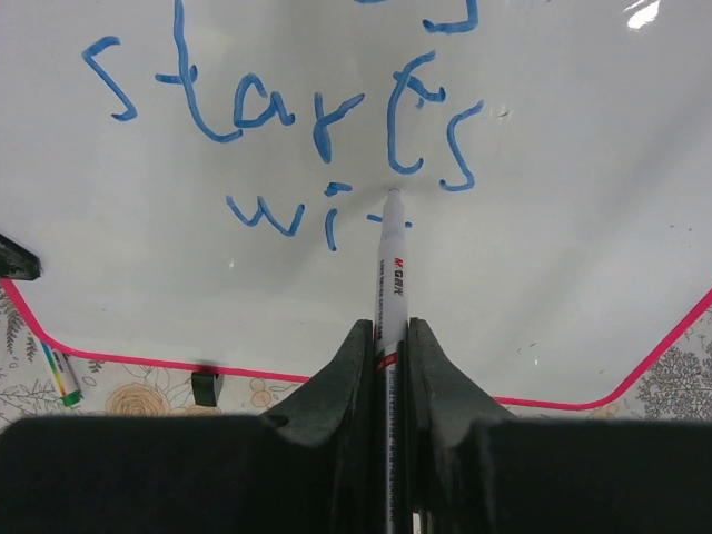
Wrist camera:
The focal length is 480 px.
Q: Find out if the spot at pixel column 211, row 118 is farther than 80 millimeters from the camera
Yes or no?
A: yes
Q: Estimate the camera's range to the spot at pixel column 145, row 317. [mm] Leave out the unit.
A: 266
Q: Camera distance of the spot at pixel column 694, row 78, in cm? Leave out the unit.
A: 15.0
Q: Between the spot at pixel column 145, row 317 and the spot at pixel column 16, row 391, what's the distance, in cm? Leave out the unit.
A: 12.7
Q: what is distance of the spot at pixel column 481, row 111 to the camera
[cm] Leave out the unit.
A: 16.5
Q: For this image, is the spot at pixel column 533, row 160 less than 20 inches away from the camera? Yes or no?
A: yes
